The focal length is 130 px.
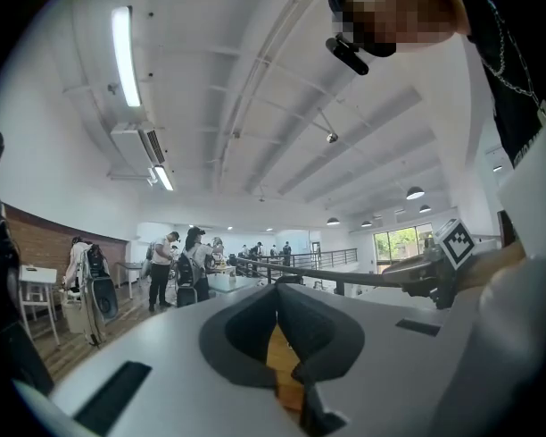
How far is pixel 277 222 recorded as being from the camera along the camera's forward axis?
5162 millimetres

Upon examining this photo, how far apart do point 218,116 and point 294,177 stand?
2964 millimetres

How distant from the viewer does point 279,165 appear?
357.5cm

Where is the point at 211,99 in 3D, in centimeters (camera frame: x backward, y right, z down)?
(-153.0, -91.4, -178.4)

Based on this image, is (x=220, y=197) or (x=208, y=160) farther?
(x=220, y=197)

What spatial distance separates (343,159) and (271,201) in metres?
2.889

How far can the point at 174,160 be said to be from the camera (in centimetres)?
270.7

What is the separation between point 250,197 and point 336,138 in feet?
11.981

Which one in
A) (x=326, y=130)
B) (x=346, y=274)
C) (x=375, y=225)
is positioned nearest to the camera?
(x=346, y=274)

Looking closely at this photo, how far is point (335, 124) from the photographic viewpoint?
2225mm

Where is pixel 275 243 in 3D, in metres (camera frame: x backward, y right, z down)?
(-5.321, 0.090, 1.002)

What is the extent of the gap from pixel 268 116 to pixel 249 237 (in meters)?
3.935

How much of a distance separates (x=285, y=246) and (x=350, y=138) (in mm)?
4298

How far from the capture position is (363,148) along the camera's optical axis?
109.52 inches

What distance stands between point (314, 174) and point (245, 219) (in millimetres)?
2782

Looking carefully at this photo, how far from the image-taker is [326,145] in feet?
9.292

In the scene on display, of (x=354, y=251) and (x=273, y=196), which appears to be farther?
(x=354, y=251)

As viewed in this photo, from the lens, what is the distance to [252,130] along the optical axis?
90.02 inches

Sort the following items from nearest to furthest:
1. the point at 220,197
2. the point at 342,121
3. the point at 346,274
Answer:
the point at 346,274, the point at 342,121, the point at 220,197

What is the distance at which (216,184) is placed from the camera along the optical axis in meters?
3.980

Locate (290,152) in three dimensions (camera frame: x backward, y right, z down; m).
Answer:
(-3.053, 0.420, -1.600)

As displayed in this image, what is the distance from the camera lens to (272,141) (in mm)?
2589

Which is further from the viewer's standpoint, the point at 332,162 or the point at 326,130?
the point at 332,162
